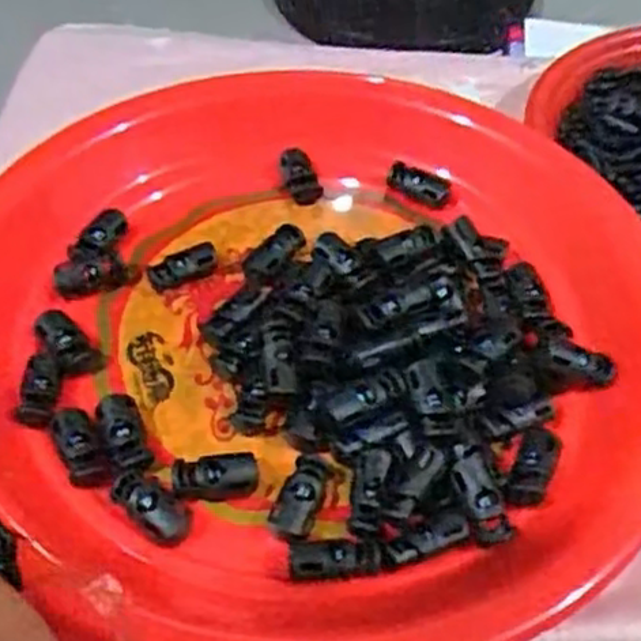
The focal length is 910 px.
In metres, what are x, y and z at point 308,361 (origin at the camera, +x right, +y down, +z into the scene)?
(-0.004, 0.014, 0.302)

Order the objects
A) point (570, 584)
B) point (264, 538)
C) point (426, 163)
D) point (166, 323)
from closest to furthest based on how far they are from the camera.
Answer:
point (570, 584)
point (264, 538)
point (166, 323)
point (426, 163)

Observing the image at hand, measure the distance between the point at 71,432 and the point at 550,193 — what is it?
0.204m

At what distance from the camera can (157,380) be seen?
32.0 cm

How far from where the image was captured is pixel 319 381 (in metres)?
0.299

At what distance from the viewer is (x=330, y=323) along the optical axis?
31.3 centimetres

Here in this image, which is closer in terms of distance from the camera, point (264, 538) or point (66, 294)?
point (264, 538)

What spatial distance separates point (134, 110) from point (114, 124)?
0.010 metres

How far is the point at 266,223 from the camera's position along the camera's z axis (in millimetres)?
365

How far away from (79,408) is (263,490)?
0.225 feet

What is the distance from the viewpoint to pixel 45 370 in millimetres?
316

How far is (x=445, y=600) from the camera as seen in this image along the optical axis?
0.260 metres

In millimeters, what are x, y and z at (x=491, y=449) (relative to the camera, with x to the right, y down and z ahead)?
(56, 42, 300)

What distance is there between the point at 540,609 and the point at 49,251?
217 millimetres

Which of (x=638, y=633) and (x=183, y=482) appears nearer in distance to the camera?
(x=638, y=633)

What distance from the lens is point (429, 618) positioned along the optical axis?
255 millimetres

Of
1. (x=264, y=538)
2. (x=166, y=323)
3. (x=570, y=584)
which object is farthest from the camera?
(x=166, y=323)

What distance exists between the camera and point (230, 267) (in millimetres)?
350

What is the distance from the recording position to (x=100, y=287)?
343 millimetres

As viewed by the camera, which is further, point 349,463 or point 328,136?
point 328,136

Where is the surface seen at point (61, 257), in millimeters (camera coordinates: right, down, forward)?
(-101, -24, 350)

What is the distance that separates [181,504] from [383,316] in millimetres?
94

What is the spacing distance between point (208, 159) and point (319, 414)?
0.140m
